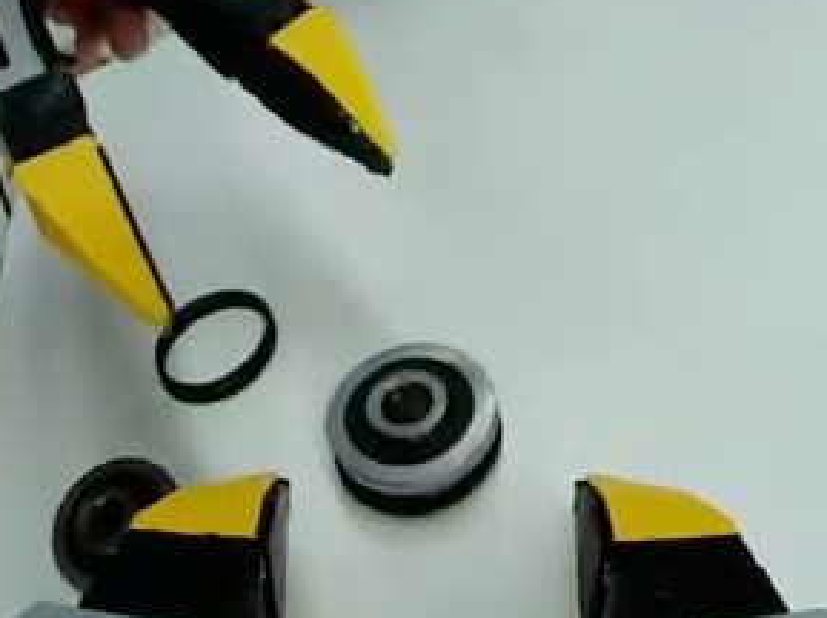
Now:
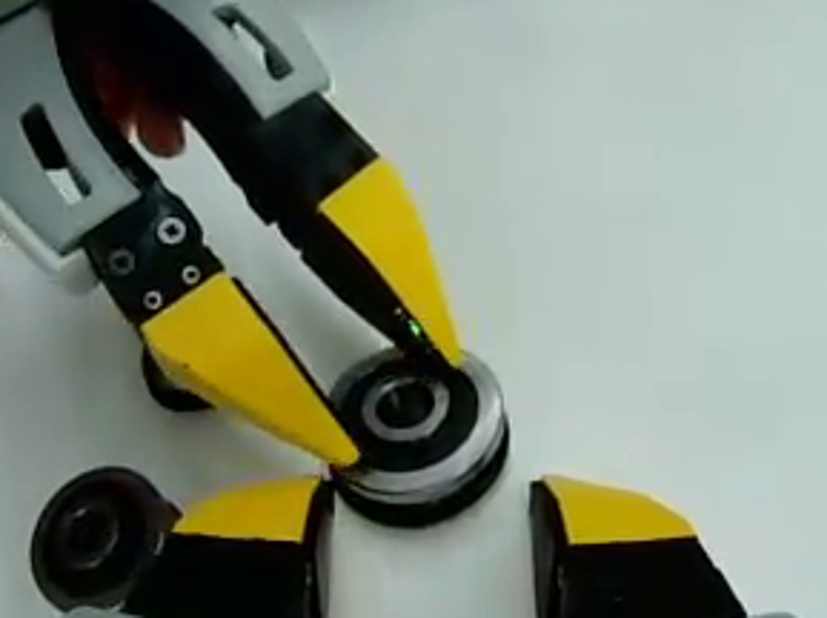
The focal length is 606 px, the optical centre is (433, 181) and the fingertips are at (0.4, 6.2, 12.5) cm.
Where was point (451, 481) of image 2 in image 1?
[450, 474]
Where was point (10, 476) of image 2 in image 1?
[27, 464]
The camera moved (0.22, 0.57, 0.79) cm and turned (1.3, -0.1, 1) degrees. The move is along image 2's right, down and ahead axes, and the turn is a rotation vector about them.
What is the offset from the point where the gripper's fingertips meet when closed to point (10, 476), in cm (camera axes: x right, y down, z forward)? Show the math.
Same point in image 1: (27, 464)
Lens distortion: too large to triangulate
Depth ≈ 14.1 cm
Right of the camera ≈ -13.5 cm
Down from the camera ≈ 9.4 cm
Offset = (right, down, depth) - fingertips = (-13.5, 9.4, 14.1) - (0.4, 6.2, 12.5) = (-13.9, 3.2, 1.6) cm
Between the fingers? no
